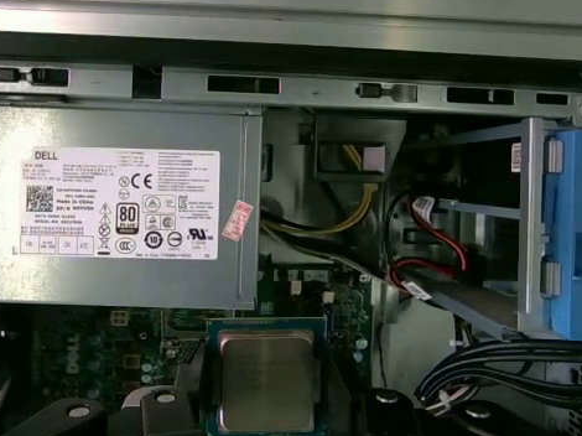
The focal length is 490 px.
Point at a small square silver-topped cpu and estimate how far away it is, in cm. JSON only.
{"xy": [270, 367], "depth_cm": 14.8}
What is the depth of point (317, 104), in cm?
18.6
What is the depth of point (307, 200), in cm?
34.7
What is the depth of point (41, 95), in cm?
18.4
